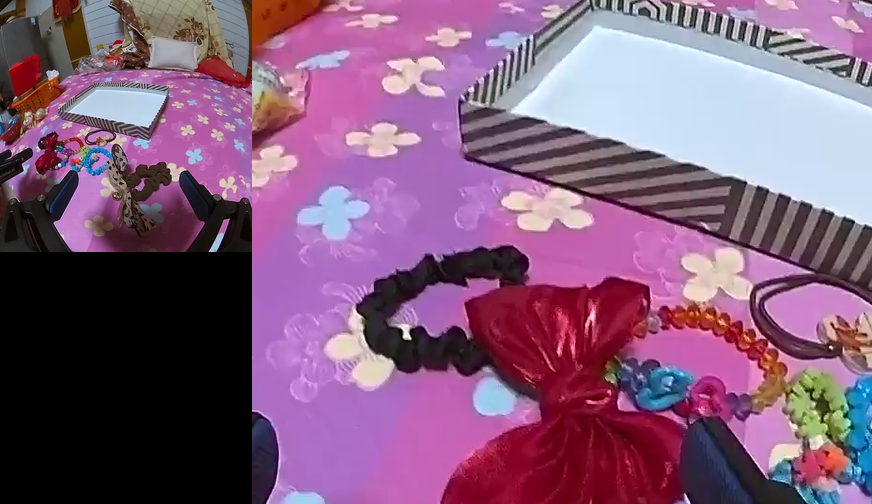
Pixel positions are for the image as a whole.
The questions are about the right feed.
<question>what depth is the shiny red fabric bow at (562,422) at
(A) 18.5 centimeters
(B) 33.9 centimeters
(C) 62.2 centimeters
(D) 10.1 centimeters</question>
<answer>(A) 18.5 centimeters</answer>
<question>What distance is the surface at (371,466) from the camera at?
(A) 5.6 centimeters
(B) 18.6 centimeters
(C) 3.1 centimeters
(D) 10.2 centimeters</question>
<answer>(B) 18.6 centimeters</answer>
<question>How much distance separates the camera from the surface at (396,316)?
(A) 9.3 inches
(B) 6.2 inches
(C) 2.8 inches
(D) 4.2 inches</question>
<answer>(A) 9.3 inches</answer>
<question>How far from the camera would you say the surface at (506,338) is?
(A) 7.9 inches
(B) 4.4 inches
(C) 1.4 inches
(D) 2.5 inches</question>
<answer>(A) 7.9 inches</answer>
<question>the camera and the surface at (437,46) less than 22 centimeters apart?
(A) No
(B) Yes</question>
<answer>(A) No</answer>
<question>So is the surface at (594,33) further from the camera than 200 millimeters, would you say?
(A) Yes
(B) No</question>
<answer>(A) Yes</answer>
